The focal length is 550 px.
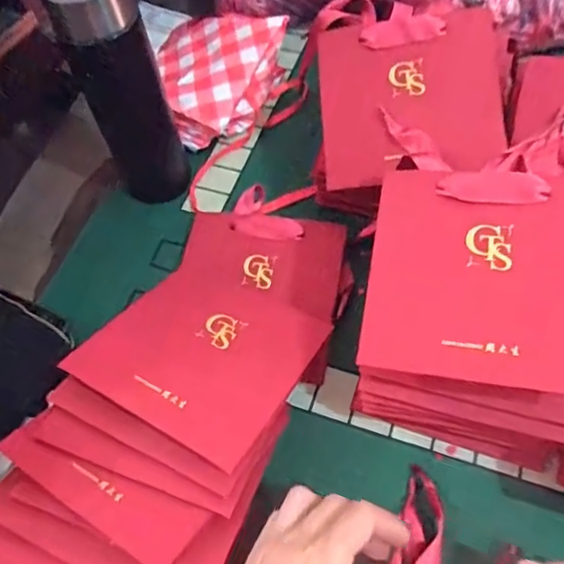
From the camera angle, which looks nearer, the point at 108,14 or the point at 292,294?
the point at 108,14

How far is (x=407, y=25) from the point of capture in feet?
1.476

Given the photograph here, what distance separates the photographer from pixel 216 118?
0.544 meters

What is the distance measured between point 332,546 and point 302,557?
0.058 feet

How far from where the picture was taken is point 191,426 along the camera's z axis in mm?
350

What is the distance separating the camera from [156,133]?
50.7 centimetres

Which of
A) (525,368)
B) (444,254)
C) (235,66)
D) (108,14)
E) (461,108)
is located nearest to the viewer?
(525,368)

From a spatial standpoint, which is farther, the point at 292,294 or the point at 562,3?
the point at 562,3

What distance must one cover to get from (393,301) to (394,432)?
125 millimetres

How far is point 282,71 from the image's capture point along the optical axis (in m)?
0.605

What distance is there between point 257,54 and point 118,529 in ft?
1.461

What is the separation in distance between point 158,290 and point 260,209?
0.423 ft

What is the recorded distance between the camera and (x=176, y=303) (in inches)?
16.87

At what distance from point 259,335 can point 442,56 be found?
10.52 inches

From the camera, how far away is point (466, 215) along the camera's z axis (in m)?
0.354

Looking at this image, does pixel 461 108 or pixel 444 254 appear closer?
pixel 444 254

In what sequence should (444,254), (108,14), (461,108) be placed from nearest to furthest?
1. (444,254)
2. (108,14)
3. (461,108)

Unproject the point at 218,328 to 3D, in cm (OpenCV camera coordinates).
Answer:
(-4.7, 3.4, 40.4)

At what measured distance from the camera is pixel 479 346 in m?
0.322

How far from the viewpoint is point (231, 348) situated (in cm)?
39.4

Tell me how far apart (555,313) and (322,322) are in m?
0.168

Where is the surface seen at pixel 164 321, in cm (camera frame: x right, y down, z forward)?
(-8.7, 2.9, 40.8)

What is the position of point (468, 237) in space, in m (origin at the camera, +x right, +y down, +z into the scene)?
(0.118, -0.028, 0.350)
